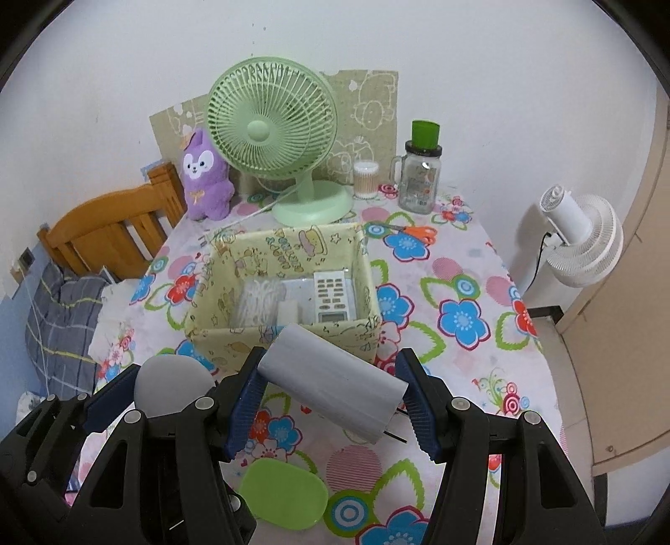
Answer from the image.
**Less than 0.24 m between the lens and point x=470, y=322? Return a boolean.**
False

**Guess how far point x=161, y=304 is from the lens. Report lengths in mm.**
Approximately 390 mm

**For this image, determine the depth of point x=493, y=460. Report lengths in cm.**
Approximately 20.0 cm

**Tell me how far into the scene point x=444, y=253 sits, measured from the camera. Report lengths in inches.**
Approximately 16.4 in

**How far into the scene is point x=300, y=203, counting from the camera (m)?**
Approximately 0.513 m

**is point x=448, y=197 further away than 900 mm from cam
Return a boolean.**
False

